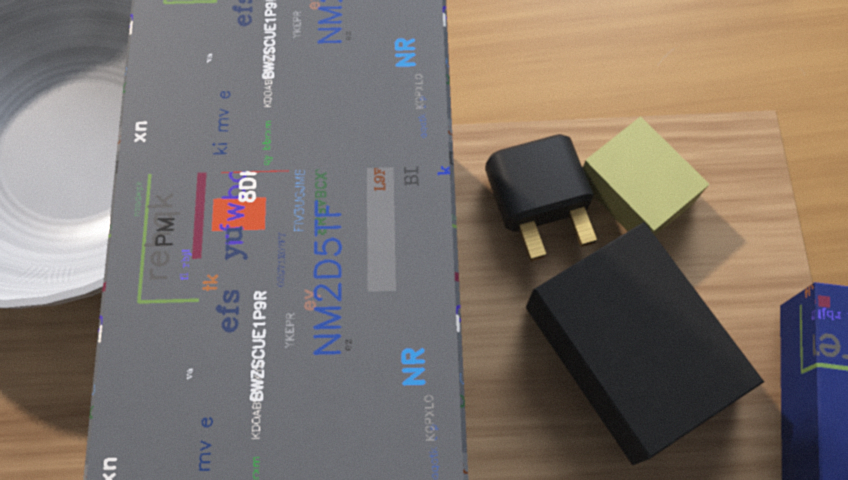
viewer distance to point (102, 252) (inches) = 13.8
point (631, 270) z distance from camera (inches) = 12.9
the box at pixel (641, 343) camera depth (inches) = 12.5
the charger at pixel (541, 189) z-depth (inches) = 13.7
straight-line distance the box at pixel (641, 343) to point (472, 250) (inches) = 3.2
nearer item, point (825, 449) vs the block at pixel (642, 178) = point (825, 449)
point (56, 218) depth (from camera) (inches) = 14.2
